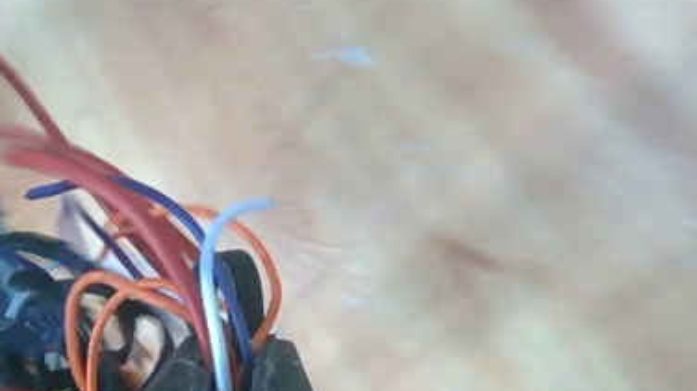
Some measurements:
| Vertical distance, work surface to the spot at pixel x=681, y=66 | 0.0cm |
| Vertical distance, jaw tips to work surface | 10.7cm |
